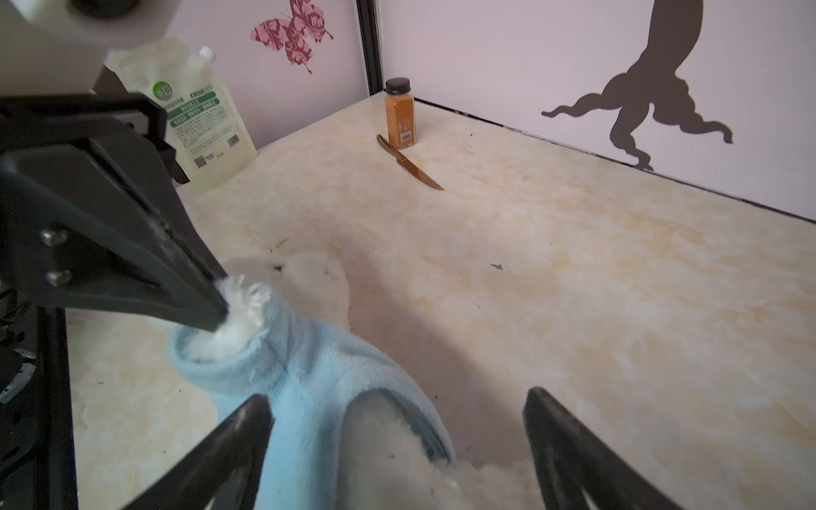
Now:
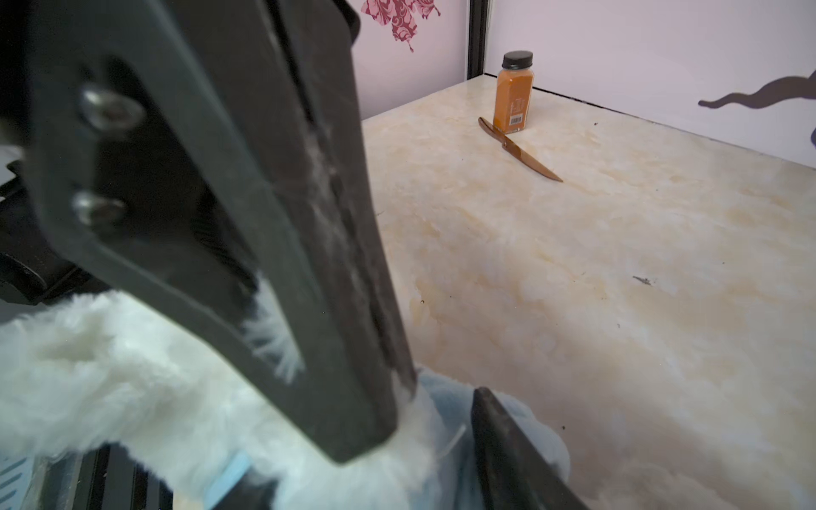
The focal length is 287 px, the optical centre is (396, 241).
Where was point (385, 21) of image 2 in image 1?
[278, 46]
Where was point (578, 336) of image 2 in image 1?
[450, 321]
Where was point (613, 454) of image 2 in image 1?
[469, 408]
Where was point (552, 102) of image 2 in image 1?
[438, 116]
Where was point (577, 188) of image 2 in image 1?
[455, 194]
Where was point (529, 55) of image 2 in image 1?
[407, 81]
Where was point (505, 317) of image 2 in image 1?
[395, 317]
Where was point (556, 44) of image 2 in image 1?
[437, 65]
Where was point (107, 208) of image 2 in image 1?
moved
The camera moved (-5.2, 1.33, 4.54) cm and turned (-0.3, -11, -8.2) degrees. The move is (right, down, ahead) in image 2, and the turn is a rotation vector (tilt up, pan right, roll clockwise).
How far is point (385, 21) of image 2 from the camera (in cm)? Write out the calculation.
Same point in image 1: (278, 46)
Lens distortion: small, but non-square pixels can throw off triangulation
Estimated depth ~ 59.7 cm
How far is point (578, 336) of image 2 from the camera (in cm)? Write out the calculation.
Same point in image 1: (450, 321)
Lens distortion: small
Without the rotation = (450, 321) rotated by (0.3, 11, 8.2) degrees = (497, 335)
Disparity in x = 497 - 578 = -81 px
Pixels from centre = 497 - 396 = 101 px
Depth = (focal length * move right - pixels from centre * move ahead) / disparity = (287 * (-5.2) - 101 * 4.54) / (-81) = (-1492.4 - 458.54) / (-81) = -1950.94 / (-81) = 24.1 cm
